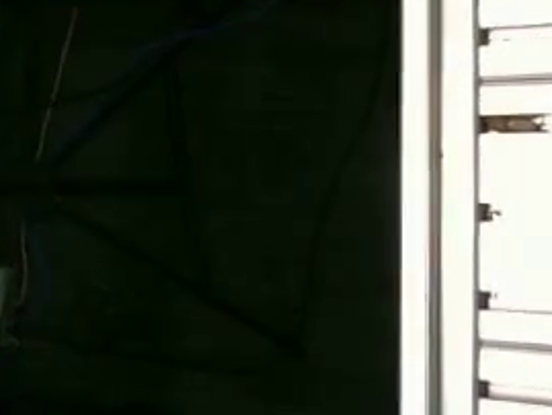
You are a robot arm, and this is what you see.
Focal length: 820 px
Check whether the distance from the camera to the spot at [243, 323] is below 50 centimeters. no
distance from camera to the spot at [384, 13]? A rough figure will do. ~114 centimeters
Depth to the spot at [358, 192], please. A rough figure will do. ~117 centimeters
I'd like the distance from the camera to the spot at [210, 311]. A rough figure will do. ~129 centimeters
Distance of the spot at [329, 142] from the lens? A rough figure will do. ~119 centimeters
